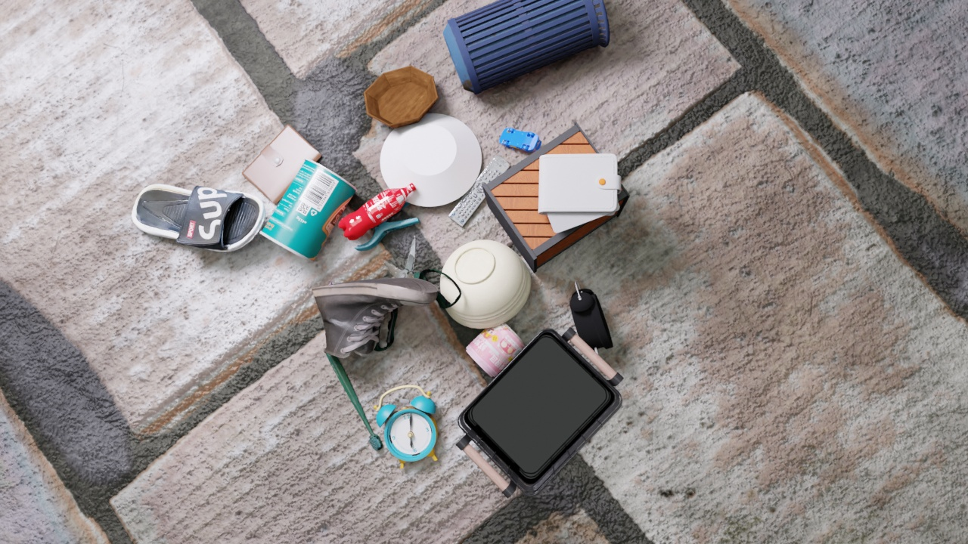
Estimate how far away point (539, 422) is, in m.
1.00
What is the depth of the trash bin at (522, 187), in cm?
110.3
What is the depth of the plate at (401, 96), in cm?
119.0
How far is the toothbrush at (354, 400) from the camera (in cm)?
114.7
